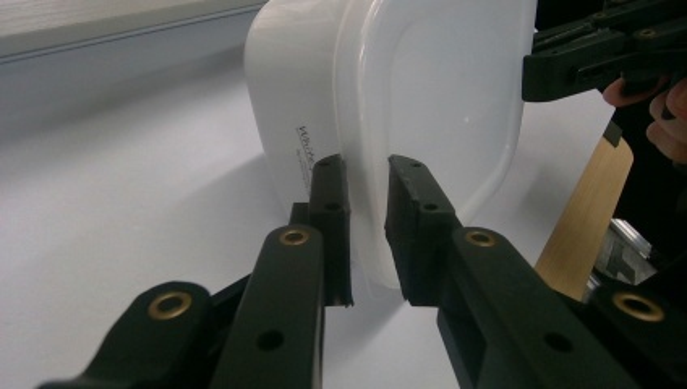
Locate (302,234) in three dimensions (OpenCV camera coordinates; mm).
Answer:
(-9, 9, 77)

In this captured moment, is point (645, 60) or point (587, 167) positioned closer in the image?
point (645, 60)

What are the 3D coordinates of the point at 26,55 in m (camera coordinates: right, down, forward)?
(-0.142, -0.062, 0.157)

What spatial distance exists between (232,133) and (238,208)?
43 mm

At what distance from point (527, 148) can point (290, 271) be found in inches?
11.41

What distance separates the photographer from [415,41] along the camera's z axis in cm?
12.5

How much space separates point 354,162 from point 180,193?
0.302 feet

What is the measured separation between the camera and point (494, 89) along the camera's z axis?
0.173 m

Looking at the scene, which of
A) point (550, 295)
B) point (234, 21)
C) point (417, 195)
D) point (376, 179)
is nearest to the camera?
point (550, 295)

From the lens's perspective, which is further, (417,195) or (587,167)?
(587,167)

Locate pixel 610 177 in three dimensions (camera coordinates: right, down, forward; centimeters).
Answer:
(27.0, -1.8, 35.4)

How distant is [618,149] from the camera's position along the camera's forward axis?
39.5cm

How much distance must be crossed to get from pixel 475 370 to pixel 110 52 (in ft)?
0.695

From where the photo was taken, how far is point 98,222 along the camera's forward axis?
0.142m

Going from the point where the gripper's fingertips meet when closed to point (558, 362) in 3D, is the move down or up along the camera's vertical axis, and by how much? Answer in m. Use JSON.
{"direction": "down", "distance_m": 0.021}

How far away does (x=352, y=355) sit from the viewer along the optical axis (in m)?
0.159

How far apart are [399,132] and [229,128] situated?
98mm

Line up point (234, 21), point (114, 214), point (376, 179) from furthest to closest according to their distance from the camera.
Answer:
1. point (234, 21)
2. point (114, 214)
3. point (376, 179)

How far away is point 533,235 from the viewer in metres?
0.250

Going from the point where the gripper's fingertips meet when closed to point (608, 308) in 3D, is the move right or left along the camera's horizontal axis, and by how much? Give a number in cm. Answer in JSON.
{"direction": "right", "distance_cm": 3.6}

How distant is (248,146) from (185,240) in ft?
0.197

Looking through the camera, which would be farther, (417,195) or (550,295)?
(417,195)

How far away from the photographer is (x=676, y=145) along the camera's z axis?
20.0cm

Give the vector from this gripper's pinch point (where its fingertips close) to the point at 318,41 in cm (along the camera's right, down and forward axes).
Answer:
(-1.8, -5.2, 0.3)

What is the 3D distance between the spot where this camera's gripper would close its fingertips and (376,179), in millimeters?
8

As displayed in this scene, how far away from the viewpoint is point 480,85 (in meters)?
0.168

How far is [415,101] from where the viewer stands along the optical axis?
0.141 m
